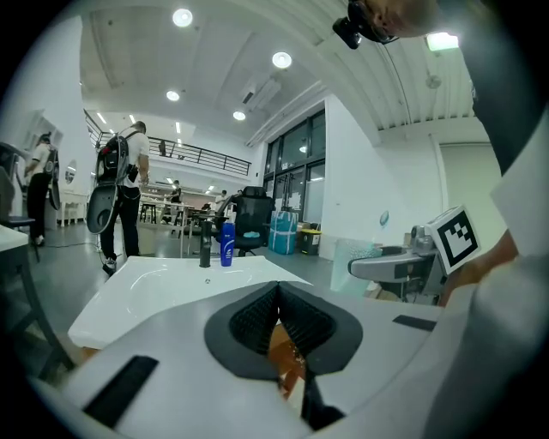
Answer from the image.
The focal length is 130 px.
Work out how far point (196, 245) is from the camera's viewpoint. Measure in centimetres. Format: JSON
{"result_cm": 231.0}
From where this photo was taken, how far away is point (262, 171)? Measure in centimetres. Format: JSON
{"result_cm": 557.4}
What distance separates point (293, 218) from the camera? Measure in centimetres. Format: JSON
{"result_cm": 255.8}
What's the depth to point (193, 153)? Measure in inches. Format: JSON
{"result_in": 187.8}
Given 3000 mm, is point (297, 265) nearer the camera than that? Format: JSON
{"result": true}
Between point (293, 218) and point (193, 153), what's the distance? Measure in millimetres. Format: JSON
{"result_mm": 5323}
